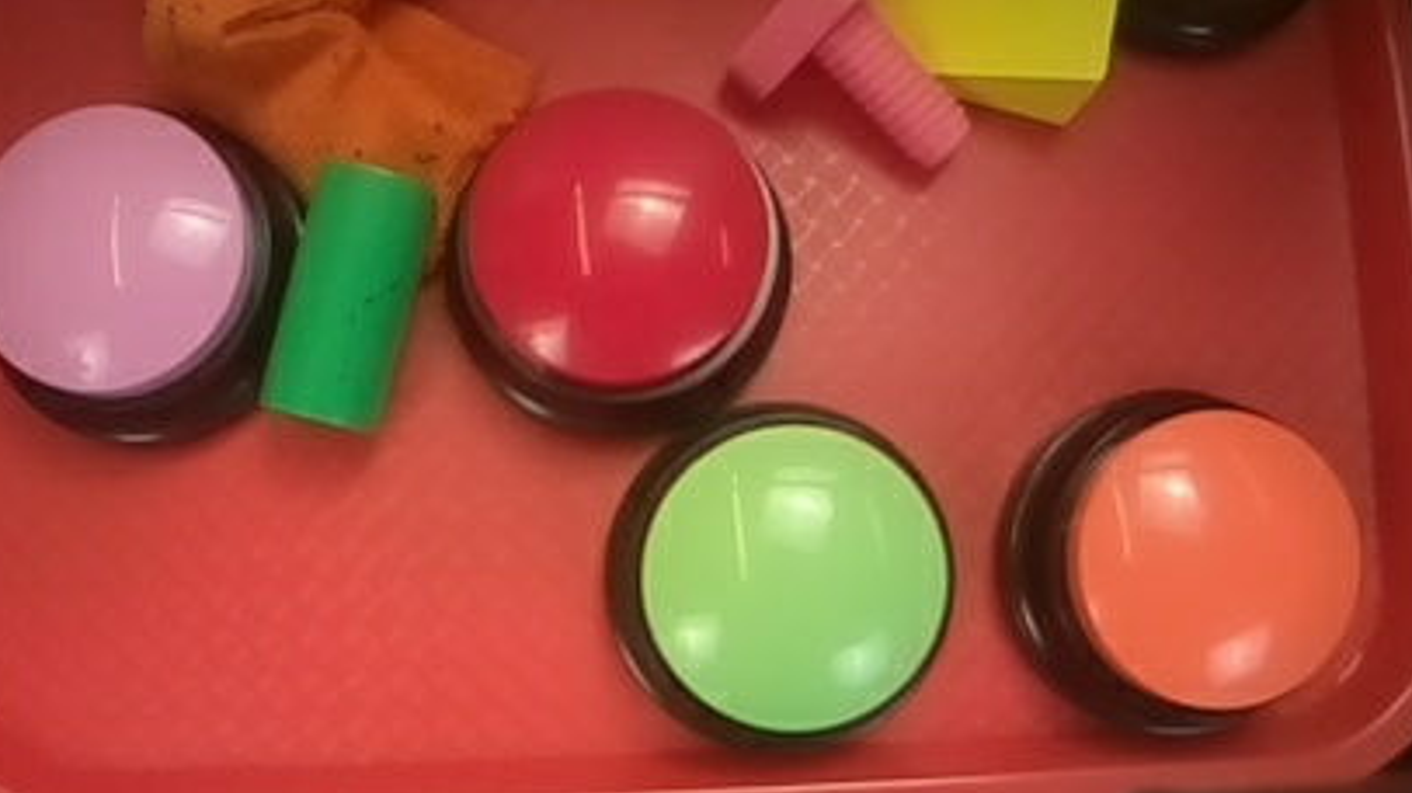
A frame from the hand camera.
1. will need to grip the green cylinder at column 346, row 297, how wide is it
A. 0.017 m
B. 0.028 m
B.
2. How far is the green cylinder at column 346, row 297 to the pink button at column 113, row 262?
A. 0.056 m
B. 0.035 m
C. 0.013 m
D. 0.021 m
A.
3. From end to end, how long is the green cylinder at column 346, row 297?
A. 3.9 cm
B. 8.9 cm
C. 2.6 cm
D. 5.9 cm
D.
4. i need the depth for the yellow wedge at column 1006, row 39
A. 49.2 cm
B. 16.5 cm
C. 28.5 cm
C.
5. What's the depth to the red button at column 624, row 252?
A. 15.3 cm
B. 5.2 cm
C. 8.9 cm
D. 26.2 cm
D.
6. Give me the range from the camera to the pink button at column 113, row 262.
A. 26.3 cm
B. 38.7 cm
A.
